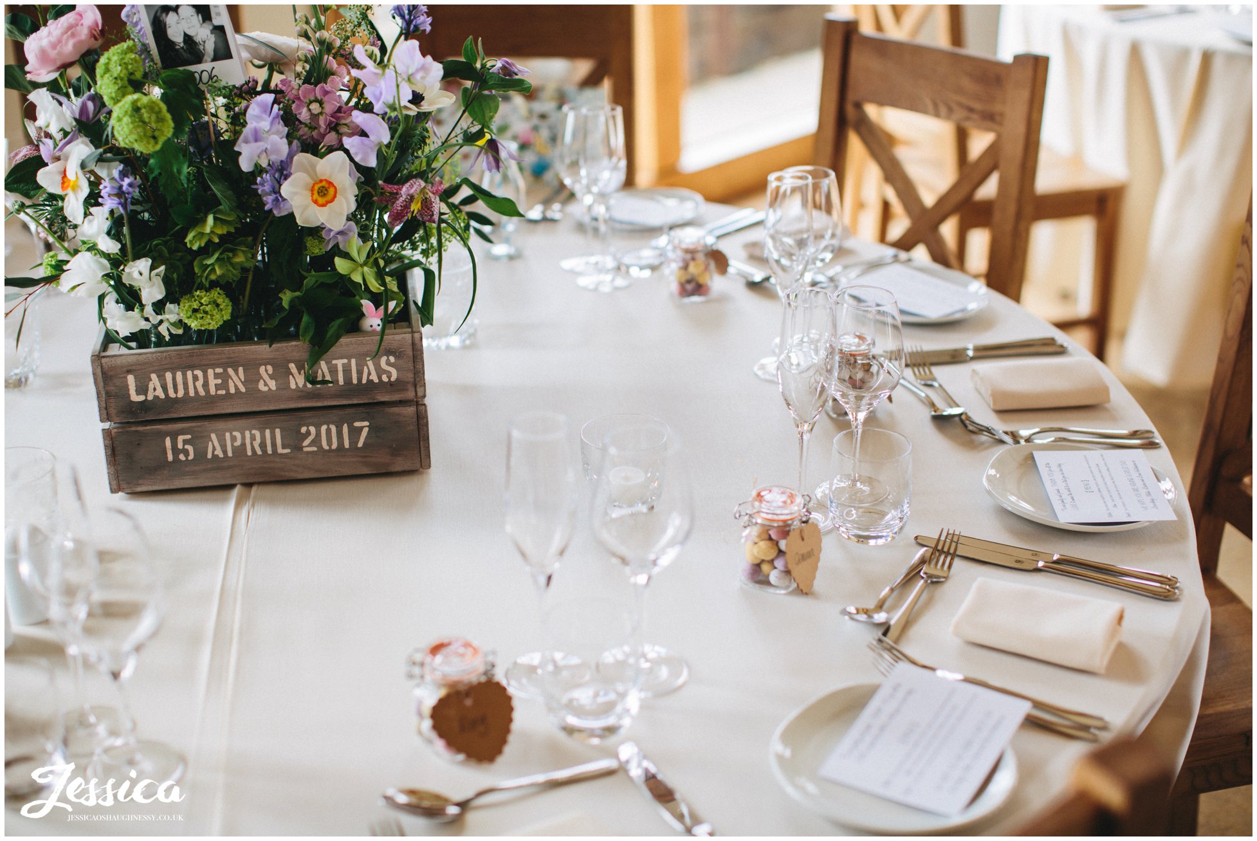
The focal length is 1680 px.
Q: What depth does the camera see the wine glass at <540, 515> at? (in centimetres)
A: 122.9 centimetres, roughly.
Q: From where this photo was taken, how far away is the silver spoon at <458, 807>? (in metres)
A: 1.187 metres from the camera.
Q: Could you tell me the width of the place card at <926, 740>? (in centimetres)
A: I'd say 11.6 centimetres.
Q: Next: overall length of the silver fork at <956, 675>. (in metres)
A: Approximately 0.200 metres.
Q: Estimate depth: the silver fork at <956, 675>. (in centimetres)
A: Roughly 130.5 centimetres from the viewpoint.
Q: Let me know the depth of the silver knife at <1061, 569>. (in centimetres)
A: It's 144.1 centimetres away.
